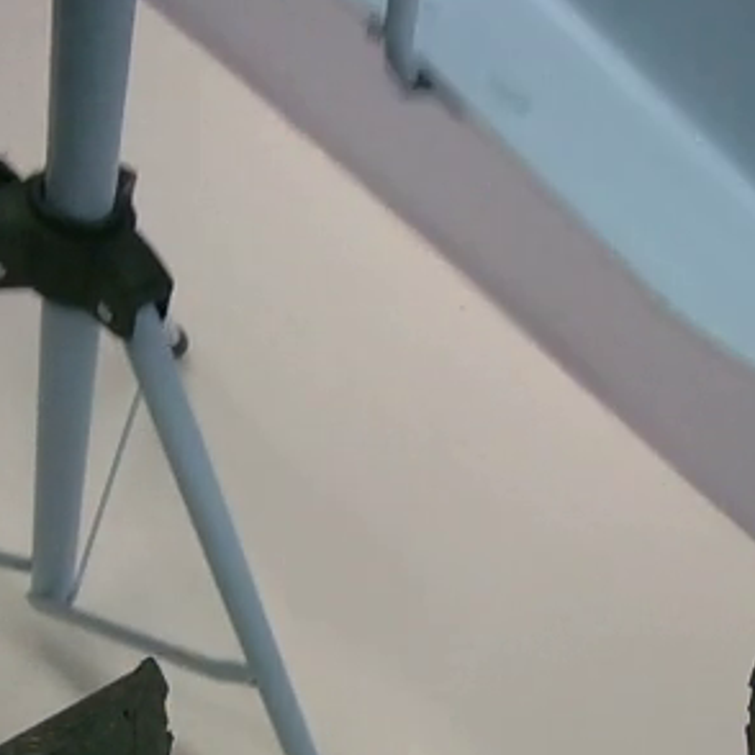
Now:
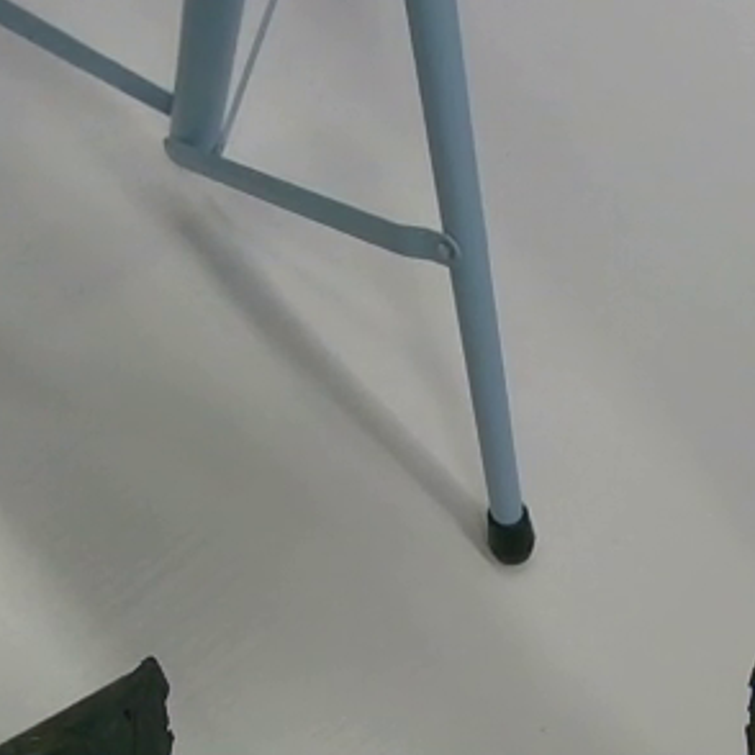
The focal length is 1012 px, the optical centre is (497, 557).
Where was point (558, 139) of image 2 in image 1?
[366, 531]
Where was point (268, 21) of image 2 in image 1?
[114, 476]
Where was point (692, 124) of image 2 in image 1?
[478, 500]
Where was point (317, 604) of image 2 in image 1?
out of view
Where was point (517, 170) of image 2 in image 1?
[333, 561]
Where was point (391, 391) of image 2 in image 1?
out of view
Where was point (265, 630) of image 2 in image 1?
out of view
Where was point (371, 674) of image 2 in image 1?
out of view
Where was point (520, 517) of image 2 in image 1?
out of view
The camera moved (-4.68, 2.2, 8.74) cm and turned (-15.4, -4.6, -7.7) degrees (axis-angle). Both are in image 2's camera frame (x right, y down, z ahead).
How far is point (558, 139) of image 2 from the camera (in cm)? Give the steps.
In image 1: (366, 531)
Lens distortion: small
Without the rotation = (366, 531) rotated by (15.4, 4.6, 7.7) degrees = (468, 239)
Disparity in y = 239 - 139 = 100 px
Pixels from centre = 239 - 557 = -318 px
Depth = (focal length * move down - pixels from centre * move ahead) / disparity = (1012 * 2.2 - (-318) * 8.74) / 100 = (2226.4 - (-2779.32)) / 100 = 5005.72 / 100 = 50.1 cm
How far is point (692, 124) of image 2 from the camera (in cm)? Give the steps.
In image 1: (478, 500)
Lens distortion: small
Without the rotation = (478, 500) rotated by (15.4, 4.6, 7.7) degrees = (588, 220)
Disparity in x = 588 - 692 = -104 px
Pixels from centre = 588 - 497 = 91 px
Depth = (focal length * move right - pixels from centre * move ahead) / disparity = (1012 * (-4.68) - 91 * 8.74) / (-104) = (-4736.16 - 795.34) / (-104) = -5531.5 / (-104) = 53.2 cm
